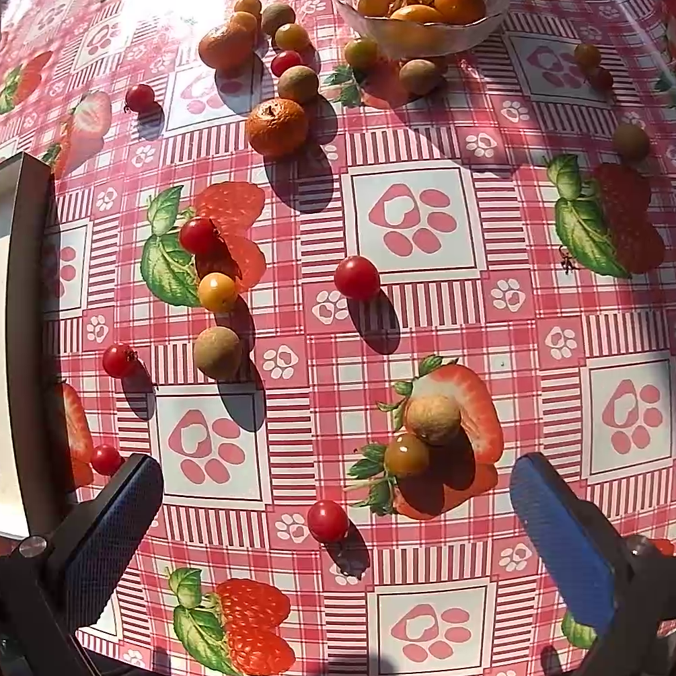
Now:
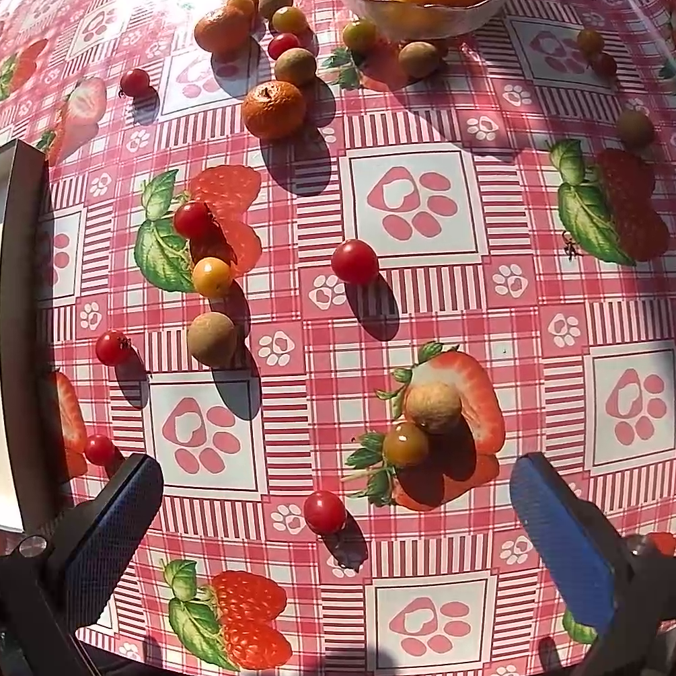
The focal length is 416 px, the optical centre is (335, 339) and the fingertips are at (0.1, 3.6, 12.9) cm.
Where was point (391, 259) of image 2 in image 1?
[392, 275]
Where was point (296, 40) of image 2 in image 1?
[299, 58]
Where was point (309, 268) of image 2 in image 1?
[312, 283]
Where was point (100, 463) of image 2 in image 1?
[106, 473]
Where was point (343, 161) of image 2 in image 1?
[345, 178]
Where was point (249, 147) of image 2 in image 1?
[253, 164]
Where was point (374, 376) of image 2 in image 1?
[376, 389]
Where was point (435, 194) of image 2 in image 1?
[435, 210]
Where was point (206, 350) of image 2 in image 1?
[211, 363]
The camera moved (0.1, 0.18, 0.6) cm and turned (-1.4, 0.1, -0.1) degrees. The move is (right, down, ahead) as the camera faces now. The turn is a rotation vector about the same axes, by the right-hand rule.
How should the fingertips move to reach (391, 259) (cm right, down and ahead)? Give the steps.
In image 1: (392, 275)
Lens distortion: small
With the camera's turn undone = (392, 275) rotated by (1.4, -0.1, 0.1) degrees = (392, 265)
Shift in y = 265 - 259 = 6 px, too small to triangulate
Estimated depth ≈ 21.4 cm
Right of the camera = (x - centre x) × depth / focal length = (391 - 335) × 21.4 / 416 = 2.9 cm
Down from the camera = (y - centre y) × depth / focal length = (259 - 339) × 21.4 / 416 = -4.1 cm
Offset = (right, down, depth) - fingertips = (2.9, -4.1, 21.4) - (0.1, 3.6, 12.9) = (2.8, -7.7, 8.5) cm
Is that point where the fingertips would close? no
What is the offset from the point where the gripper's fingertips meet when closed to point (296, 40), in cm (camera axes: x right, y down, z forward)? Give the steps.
In image 1: (299, 58)
Lens distortion: too large to triangulate
Estimated depth ≈ 21.7 cm
Right of the camera ≈ -2.5 cm
Down from the camera ≈ -19.4 cm
Offset = (right, down, depth) - fingertips = (-2.5, -19.4, 21.7) - (0.1, 3.6, 12.9) = (-2.6, -23.0, 8.8) cm
Is that point where the fingertips would close? no
